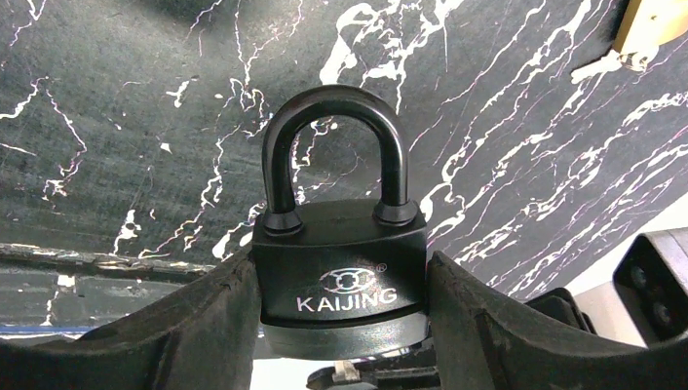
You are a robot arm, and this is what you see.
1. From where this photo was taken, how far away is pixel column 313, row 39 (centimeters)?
21.9
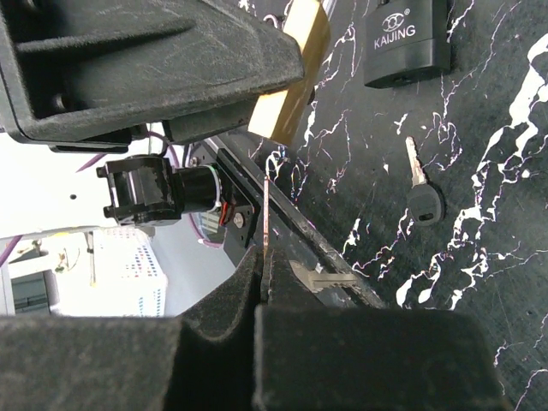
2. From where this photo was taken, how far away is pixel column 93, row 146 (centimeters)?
14.8
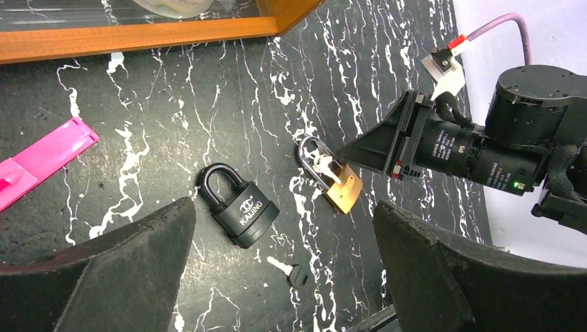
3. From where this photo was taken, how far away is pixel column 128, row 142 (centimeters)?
27.5
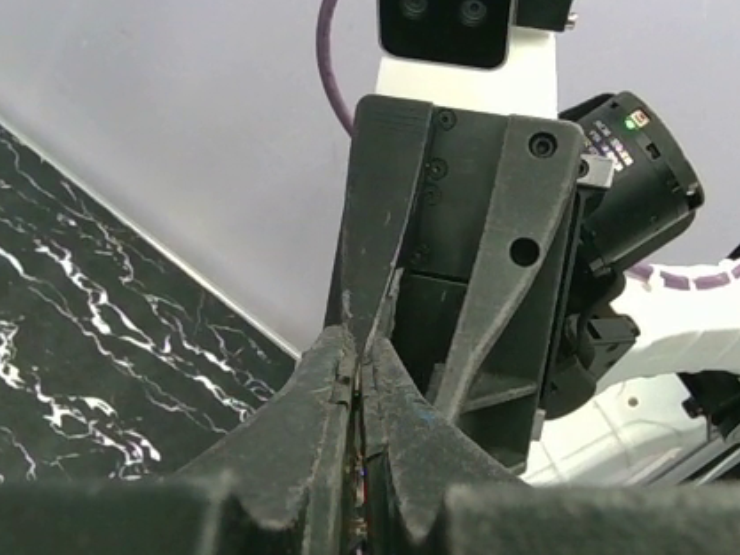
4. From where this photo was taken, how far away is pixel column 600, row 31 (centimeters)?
66.8
